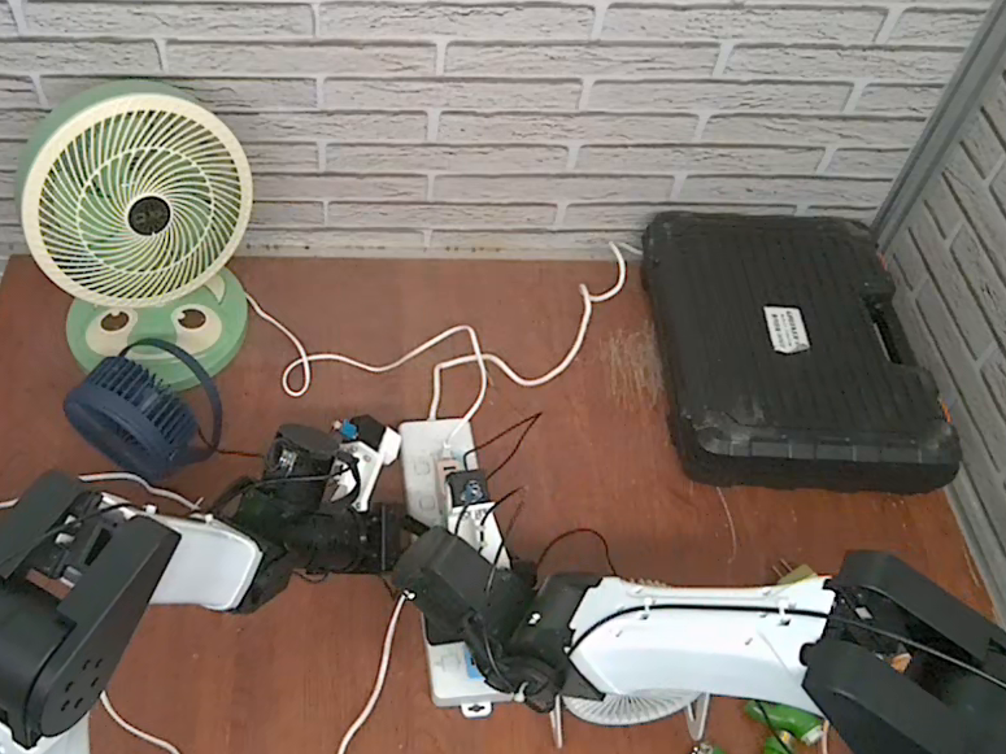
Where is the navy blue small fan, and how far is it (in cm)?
(130, 419), 92.3 cm
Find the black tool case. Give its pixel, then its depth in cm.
(789, 360), 104.3 cm
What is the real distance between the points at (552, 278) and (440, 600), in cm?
61.4
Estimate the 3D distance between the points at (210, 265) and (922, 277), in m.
0.861
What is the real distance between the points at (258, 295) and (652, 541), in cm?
54.9
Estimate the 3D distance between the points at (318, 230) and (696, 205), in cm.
48.9
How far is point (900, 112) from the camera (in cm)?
109.6
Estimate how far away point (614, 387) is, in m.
1.100
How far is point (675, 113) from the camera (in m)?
1.101
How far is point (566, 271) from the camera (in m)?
1.221
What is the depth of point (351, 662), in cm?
89.3
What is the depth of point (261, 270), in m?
1.217
